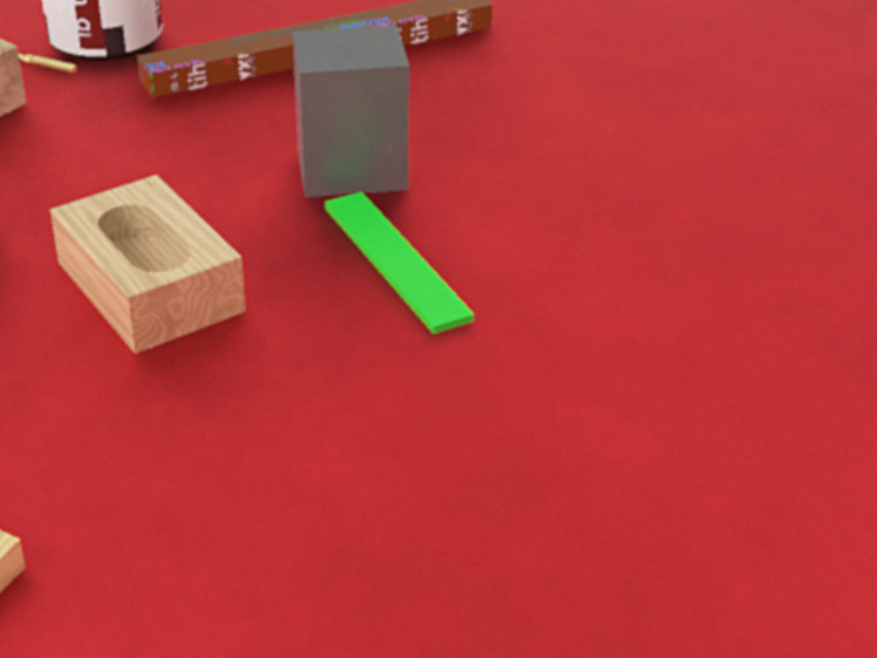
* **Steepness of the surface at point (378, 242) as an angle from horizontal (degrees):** 0
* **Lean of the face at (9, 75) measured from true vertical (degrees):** 0
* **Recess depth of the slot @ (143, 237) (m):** 0.014
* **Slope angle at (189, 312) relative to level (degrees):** 90
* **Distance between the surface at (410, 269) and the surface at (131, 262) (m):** 0.098
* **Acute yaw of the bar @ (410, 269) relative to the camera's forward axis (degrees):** 29
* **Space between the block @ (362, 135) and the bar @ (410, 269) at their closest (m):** 0.004
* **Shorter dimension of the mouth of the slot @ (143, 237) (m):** 0.021
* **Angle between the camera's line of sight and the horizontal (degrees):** 37
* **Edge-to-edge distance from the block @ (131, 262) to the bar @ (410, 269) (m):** 0.052
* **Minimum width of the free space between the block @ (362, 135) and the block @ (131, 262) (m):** 0.055
